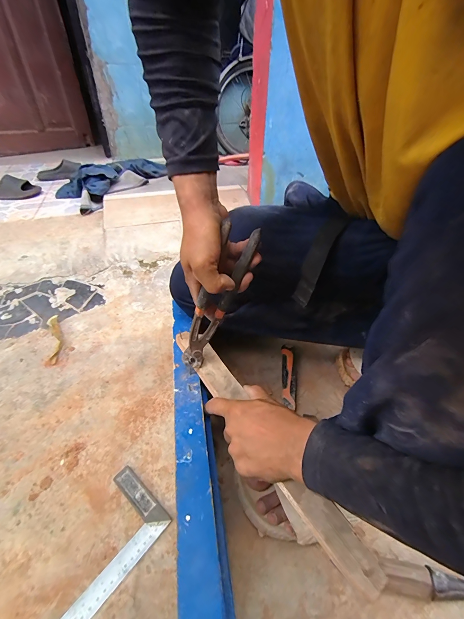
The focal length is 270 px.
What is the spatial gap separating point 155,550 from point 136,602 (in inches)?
2.01

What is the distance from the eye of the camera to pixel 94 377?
1.986ft

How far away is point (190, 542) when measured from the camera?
0.272 metres

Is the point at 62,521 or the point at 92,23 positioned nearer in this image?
the point at 62,521

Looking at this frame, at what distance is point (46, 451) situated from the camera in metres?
0.483

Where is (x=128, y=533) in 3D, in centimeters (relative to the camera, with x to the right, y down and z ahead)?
(-15.0, 32.7, 39.3)

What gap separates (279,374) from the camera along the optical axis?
2.024ft

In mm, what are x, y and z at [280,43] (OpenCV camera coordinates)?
(128, -702, 714)

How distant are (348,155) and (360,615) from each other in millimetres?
530

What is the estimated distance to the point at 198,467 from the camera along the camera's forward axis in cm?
32.6

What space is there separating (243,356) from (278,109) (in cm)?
74.2

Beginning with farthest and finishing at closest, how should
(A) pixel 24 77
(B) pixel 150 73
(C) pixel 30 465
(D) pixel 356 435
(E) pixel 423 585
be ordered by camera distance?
(A) pixel 24 77 → (C) pixel 30 465 → (E) pixel 423 585 → (B) pixel 150 73 → (D) pixel 356 435

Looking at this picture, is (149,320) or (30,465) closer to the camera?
(30,465)

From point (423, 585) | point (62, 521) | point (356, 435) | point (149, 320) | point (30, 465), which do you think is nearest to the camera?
point (356, 435)

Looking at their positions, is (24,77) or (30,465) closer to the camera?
(30,465)

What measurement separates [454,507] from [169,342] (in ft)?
1.961

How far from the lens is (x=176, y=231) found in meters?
0.940

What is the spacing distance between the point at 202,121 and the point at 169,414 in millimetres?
487

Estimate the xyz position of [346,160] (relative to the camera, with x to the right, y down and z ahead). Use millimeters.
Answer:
(109, -142, 257)

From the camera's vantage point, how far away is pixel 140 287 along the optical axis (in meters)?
0.814

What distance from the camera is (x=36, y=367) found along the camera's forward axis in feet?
2.052

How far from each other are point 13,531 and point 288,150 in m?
1.109

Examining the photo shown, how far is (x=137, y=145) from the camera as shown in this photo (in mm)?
1586
